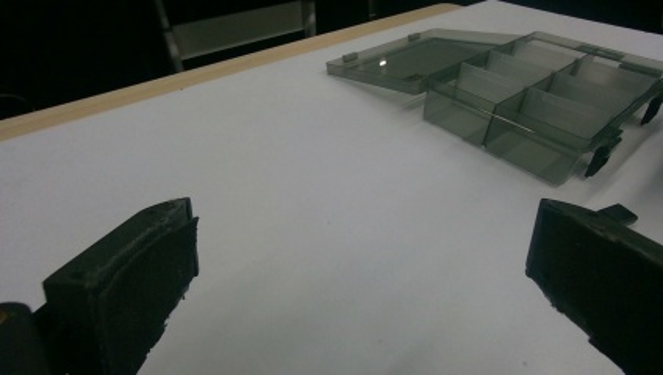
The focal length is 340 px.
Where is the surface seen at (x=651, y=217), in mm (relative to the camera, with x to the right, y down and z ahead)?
(212, 20, 223)

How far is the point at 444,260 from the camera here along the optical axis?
201mm

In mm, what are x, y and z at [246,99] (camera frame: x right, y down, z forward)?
(-89, -93, 353)

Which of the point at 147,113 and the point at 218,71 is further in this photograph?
the point at 218,71

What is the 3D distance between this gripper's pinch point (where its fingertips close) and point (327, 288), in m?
0.090

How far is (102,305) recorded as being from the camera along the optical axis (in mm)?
54

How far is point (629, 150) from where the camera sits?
0.280 m

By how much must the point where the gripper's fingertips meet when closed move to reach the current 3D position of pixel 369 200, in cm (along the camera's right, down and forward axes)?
(1.7, 0.2, 12.6)

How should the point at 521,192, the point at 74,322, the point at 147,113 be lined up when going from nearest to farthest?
1. the point at 74,322
2. the point at 521,192
3. the point at 147,113

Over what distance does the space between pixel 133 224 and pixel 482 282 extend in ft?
0.586

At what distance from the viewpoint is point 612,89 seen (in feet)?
1.005

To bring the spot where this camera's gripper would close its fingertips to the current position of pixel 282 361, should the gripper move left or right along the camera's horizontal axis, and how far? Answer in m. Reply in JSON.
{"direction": "left", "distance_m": 0.033}

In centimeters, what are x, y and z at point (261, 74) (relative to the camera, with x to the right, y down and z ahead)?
(-8.2, -13.4, 39.8)

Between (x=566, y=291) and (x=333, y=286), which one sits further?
(x=333, y=286)

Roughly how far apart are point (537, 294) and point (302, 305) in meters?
0.127

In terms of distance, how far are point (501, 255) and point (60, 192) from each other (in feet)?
1.015

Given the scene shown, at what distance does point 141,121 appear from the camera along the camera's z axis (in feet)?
1.065

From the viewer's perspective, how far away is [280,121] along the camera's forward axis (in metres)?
0.321

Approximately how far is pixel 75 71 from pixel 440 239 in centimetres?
118.6

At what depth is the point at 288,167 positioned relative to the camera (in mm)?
268

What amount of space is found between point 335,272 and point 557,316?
118mm

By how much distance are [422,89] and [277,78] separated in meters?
0.170

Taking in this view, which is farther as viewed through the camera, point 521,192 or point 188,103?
point 188,103

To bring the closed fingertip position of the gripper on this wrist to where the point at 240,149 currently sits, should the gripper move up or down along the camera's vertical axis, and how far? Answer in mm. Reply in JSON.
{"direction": "up", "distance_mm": 40}

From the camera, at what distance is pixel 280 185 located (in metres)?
0.254

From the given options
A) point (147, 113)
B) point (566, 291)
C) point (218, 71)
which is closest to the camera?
point (566, 291)

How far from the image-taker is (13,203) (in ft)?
0.797
